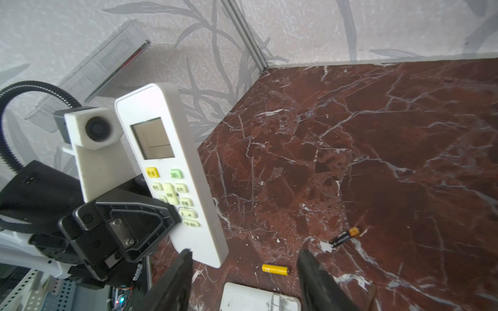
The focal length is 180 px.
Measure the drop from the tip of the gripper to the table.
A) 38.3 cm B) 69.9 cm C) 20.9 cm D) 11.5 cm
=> C
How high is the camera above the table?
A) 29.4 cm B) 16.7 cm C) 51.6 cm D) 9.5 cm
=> A
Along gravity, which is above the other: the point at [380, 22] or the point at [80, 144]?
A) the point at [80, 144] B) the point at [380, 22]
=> A
